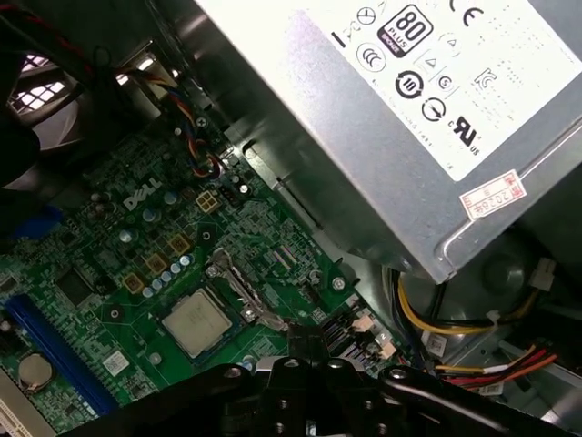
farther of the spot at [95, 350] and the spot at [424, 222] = the spot at [95, 350]
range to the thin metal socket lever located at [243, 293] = 22 centimetres
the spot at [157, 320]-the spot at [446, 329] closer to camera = the spot at [446, 329]
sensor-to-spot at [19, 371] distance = 22 centimetres
